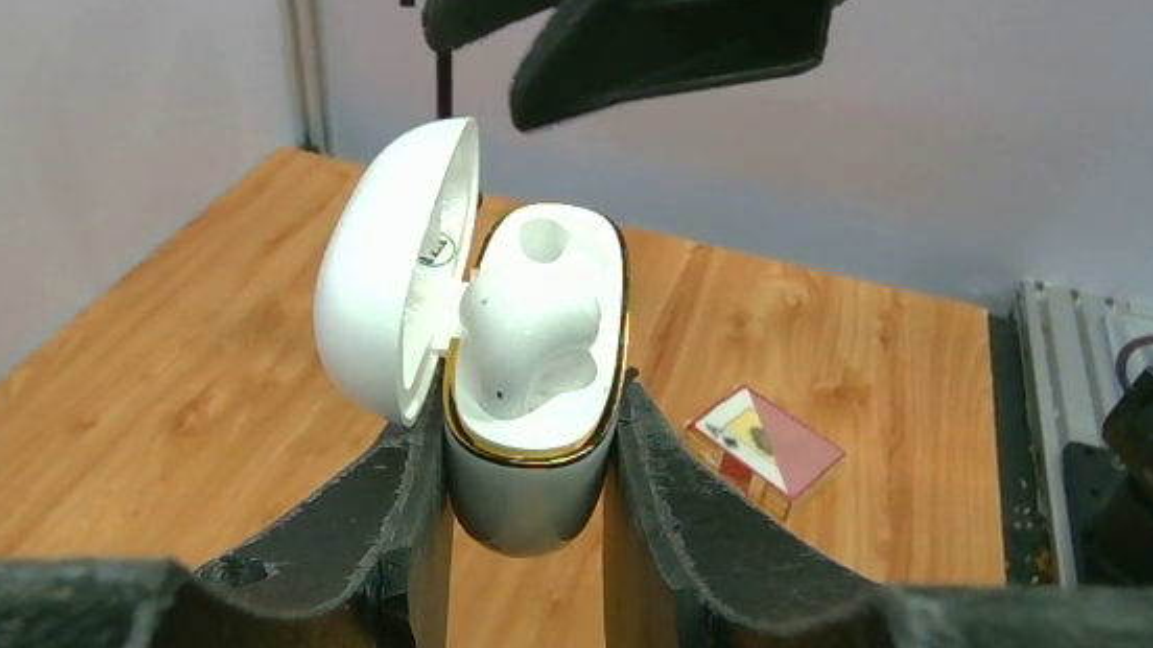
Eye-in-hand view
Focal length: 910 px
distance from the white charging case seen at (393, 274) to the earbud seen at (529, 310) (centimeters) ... 1.7
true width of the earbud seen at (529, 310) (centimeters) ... 1.6
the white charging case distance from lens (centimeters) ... 10.5
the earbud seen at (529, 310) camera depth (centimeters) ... 10.8
